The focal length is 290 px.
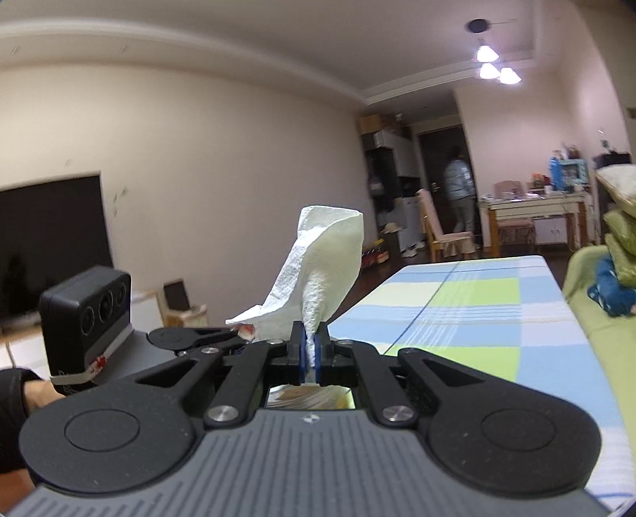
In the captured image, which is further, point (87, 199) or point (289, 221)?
point (289, 221)

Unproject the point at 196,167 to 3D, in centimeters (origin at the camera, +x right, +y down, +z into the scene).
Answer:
(-104.6, -78.7, 236.7)

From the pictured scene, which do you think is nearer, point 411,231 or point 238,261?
point 238,261

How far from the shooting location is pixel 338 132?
162.71 inches

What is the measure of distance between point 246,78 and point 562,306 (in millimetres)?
3415

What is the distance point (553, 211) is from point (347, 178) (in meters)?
2.831

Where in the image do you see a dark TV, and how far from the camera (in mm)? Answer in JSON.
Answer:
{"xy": [49, 243], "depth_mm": 1248}

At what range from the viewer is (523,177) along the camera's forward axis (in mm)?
3306

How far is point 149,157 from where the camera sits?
202.6cm

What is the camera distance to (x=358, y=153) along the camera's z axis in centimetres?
450.0

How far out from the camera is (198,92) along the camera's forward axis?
7.824 feet

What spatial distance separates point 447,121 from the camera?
5020 millimetres

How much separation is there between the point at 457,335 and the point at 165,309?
84.48 inches

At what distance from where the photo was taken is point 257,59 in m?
2.553

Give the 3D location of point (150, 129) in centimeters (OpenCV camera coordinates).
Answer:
(-135.7, -105.7, 201.9)

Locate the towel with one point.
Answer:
(321,263)

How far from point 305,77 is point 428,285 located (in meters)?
3.350

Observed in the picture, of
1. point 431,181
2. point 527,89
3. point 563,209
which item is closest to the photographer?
point 563,209

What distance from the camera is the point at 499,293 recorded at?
487 mm
